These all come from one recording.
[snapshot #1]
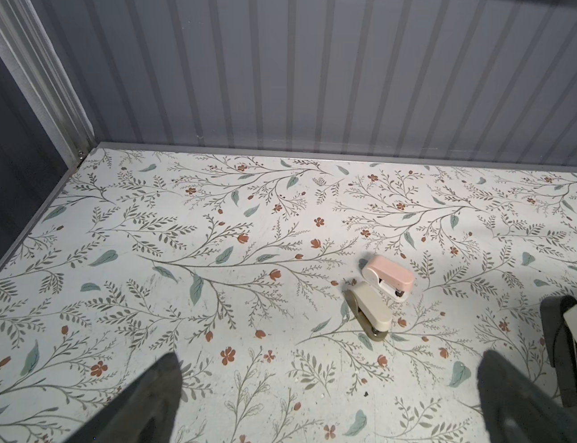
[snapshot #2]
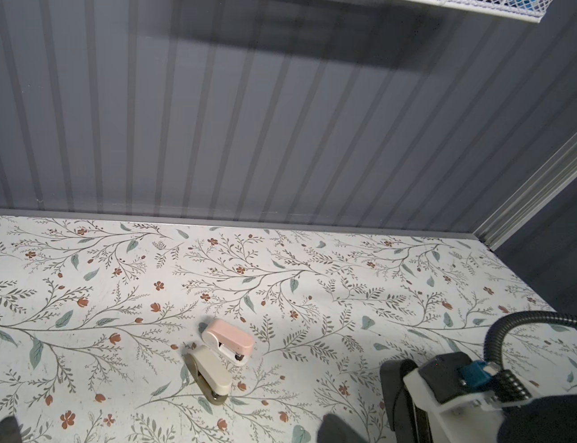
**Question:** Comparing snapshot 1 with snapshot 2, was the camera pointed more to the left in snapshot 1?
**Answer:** Yes.

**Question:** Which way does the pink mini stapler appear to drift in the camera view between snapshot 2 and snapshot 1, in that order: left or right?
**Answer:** Right.

